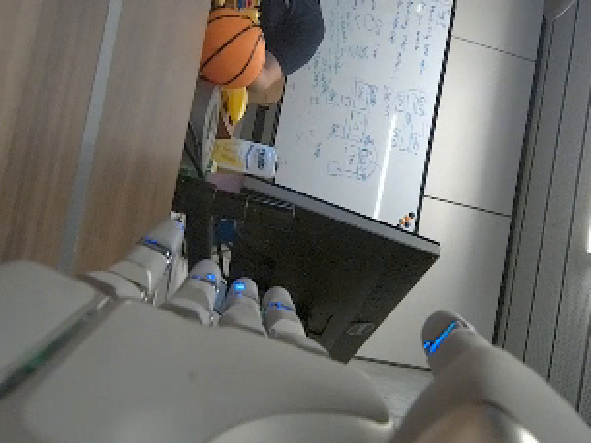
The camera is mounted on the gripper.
**Question:** Would you say the spot at (x=444, y=12) lies more than 3 m from where the camera is? True or false?
**Answer:** False

**Question:** Looking at this photo, would you say the spot at (x=421, y=74) is nearer to the camera than the spot at (x=574, y=312)? True or false?
**Answer:** False

**Question:** Hey, which is nearer the camera, the spot at (x=590, y=178) or the spot at (x=545, y=103)?
**Answer:** The spot at (x=590, y=178)

**Question:** Let me know the depth of the spot at (x=442, y=258).
**Answer:** 2.35 m

**Question:** Calculate the distance from the spot at (x=421, y=74) to the spot at (x=444, y=12).
**Answer:** 0.32 m

